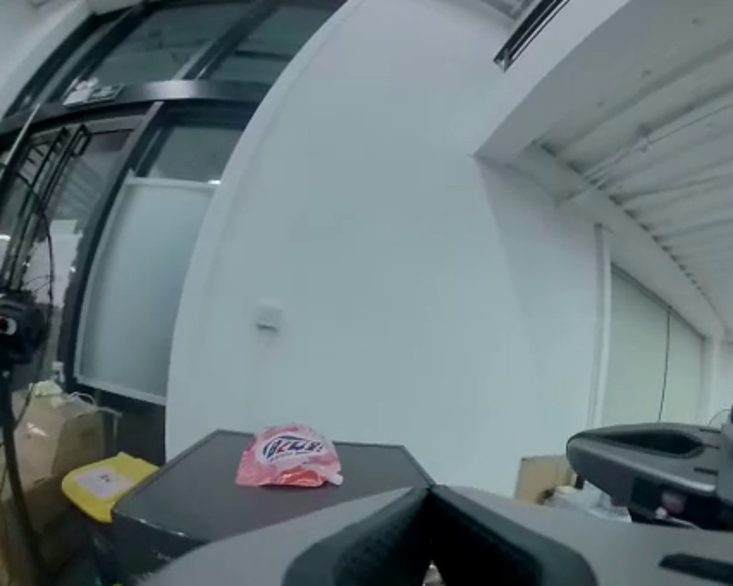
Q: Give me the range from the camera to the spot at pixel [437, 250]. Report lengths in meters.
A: 1.204 metres
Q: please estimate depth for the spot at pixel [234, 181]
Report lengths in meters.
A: 1.135 metres
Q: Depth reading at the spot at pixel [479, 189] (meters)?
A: 1.331 metres
